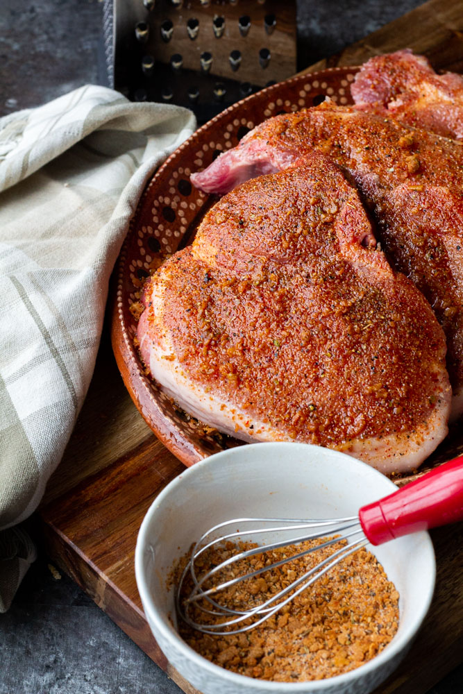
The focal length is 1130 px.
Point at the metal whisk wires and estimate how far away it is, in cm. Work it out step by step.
Location: (274, 601)
Edge pixels: (177, 608), (359, 522)
Span in the image = sqrt((359 - 177)^2 + (608 - 522)^2) = 201 px
Physical span ≈ 9.0 cm
Distance = focal length * physical span / span in the image = 1130 * 9.0 / 201 = 50.6 cm
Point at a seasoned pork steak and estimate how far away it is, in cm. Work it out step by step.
Location: (298, 325)
Edge pixels: (196, 239), (440, 438)
Span in the image = sqrt((440 - 196)^2 + (438 - 239)^2) = 315 px
Physical span ≈ 15.6 cm
Distance = focal length * physical span / span in the image = 1130 * 15.6 / 315 = 56.0 cm
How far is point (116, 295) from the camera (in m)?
0.631
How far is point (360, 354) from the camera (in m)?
0.548
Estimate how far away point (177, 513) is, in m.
0.513
